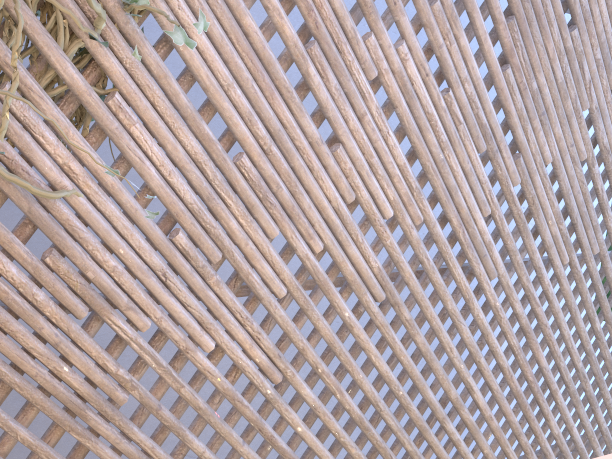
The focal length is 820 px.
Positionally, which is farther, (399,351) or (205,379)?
(399,351)

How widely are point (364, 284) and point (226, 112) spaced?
63cm

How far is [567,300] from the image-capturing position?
3.09 m

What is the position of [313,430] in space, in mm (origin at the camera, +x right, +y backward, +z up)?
(39, -3947, -929)

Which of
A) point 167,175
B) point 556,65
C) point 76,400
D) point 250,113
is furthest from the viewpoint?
point 556,65

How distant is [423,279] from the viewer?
2611 mm

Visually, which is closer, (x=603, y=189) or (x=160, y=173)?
(x=160, y=173)

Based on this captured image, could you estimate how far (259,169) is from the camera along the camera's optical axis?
6.80 feet

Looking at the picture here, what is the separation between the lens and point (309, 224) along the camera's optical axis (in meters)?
2.18

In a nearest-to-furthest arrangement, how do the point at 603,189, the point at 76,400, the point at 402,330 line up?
1. the point at 76,400
2. the point at 603,189
3. the point at 402,330

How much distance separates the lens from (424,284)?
261 centimetres

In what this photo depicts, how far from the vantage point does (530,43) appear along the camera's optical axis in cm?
273

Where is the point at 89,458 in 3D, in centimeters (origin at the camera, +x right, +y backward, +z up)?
(-88, -325, -88)

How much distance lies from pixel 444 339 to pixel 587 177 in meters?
0.93

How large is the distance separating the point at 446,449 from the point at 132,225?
57.8 inches

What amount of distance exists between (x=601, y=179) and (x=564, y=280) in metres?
0.35

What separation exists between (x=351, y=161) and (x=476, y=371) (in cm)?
98

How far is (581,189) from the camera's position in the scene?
120 inches

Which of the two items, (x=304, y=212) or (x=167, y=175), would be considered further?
(x=304, y=212)

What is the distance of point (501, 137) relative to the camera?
2.68 metres

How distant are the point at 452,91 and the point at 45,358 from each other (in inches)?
54.5

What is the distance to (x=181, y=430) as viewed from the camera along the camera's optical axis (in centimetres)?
193

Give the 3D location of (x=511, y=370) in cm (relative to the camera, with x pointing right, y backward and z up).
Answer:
(71, -289, -47)
